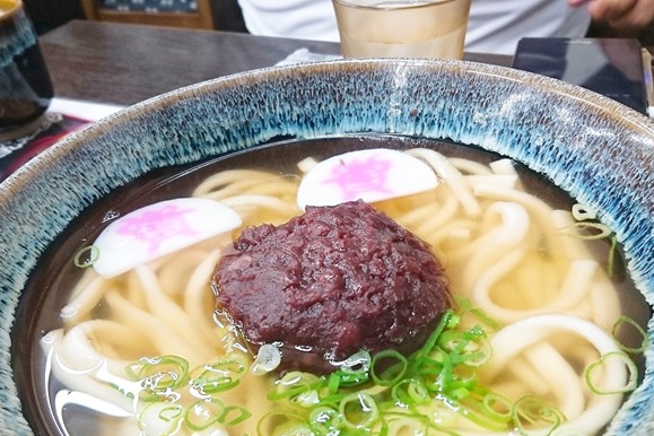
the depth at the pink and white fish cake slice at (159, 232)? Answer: 0.316 meters
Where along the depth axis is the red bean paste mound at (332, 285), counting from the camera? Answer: 0.259 meters
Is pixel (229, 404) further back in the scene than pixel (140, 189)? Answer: no
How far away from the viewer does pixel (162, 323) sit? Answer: 0.289 meters
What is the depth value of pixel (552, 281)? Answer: 0.292 meters
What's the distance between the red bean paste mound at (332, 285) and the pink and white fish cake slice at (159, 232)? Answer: 0.081 meters
